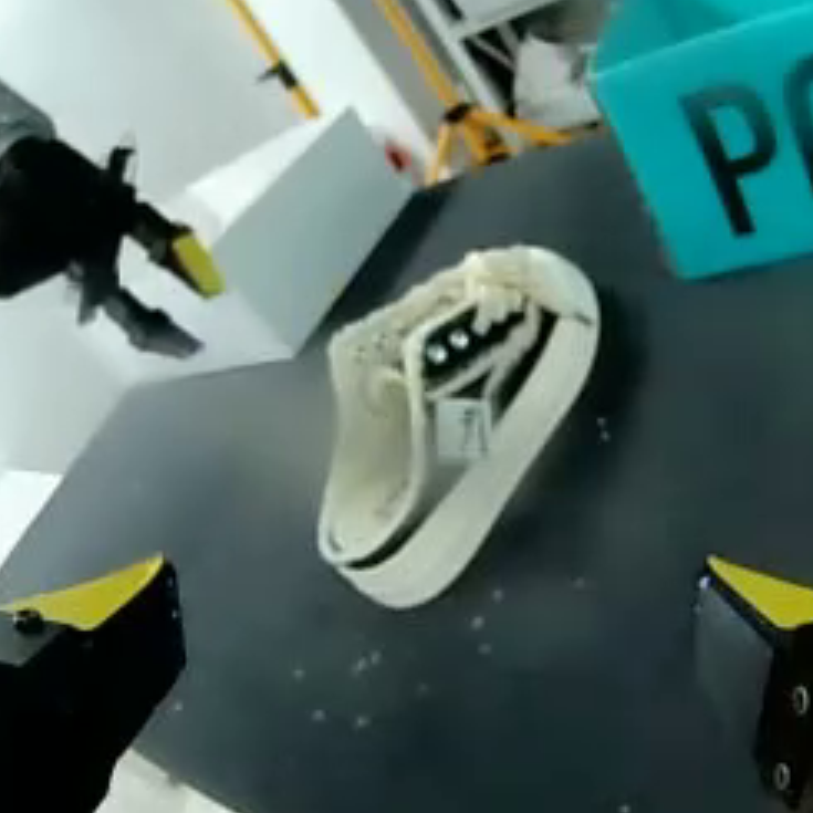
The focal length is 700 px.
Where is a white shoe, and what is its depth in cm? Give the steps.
Pixel: (456, 379)
Edge pixels: (334, 342), (527, 466)
Apparent size = √((527 - 334)² + (466 - 342)²) = 229 px
Real size ≈ 13.4 cm
Depth = focal length × real size / apparent size = 700 × 13.4 / 229 = 41.0 cm
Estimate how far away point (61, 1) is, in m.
1.674
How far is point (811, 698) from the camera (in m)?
0.064
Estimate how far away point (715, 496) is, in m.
0.314
